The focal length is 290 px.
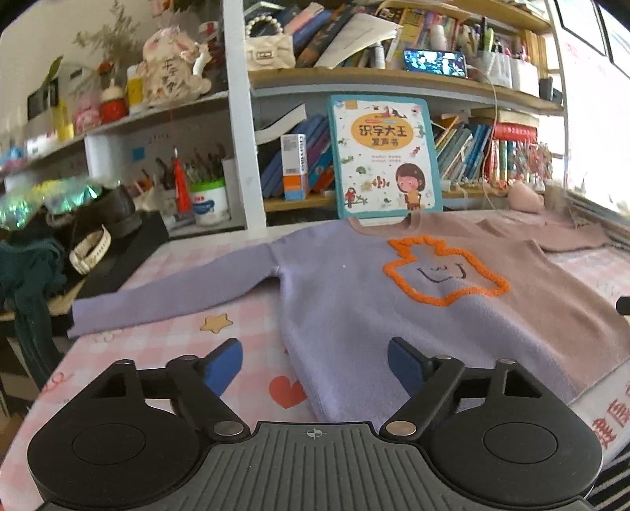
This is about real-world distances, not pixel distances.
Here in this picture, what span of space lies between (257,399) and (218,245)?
0.372 metres

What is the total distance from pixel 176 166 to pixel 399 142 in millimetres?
483

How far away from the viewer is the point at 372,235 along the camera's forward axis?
1.544 feet

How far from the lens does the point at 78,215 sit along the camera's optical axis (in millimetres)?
428

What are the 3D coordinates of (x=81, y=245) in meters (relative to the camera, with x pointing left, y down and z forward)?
(0.417, -0.045, 0.399)

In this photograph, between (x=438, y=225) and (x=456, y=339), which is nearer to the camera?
(x=456, y=339)

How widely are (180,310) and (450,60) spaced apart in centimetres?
74.0

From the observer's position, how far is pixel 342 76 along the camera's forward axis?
1.722 ft

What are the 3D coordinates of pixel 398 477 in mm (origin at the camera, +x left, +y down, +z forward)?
(-15, 39, 44)

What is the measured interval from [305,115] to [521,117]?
655 millimetres

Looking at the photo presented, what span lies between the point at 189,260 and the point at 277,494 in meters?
0.467

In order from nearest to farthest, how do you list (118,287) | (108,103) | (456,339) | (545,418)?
1. (545,418)
2. (456,339)
3. (118,287)
4. (108,103)

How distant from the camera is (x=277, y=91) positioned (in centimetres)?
59.7

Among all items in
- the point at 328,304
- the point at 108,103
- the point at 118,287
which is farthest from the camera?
the point at 108,103

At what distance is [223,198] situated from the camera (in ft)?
2.055

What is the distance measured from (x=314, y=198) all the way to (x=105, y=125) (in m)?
0.546

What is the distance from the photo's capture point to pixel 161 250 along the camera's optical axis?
0.522 metres

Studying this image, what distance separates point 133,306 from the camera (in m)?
0.322

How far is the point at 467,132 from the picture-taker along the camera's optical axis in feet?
2.109

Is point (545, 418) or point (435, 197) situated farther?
point (435, 197)

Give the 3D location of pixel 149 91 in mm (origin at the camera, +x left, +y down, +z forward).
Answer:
(342, -369, 450)

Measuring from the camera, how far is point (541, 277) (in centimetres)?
29.7

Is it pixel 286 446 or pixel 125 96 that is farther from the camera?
pixel 125 96
